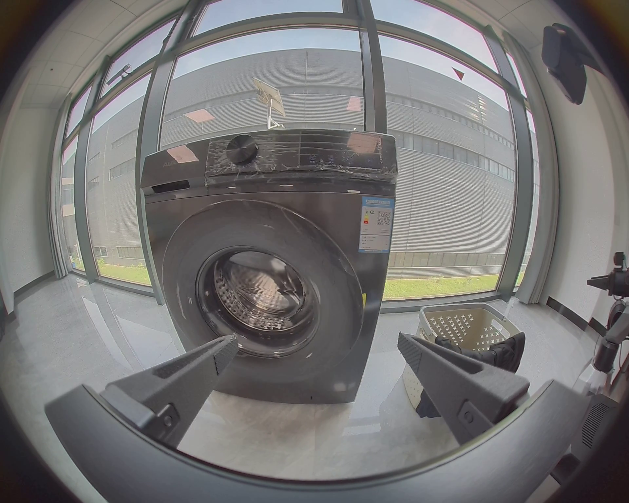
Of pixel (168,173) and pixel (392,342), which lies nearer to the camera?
pixel (168,173)
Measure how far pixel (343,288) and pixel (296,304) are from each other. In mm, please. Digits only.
141
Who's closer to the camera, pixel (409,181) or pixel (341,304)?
pixel (341,304)
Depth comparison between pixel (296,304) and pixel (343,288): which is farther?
pixel (296,304)
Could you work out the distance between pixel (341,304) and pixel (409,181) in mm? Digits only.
942
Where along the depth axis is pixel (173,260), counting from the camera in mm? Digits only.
310
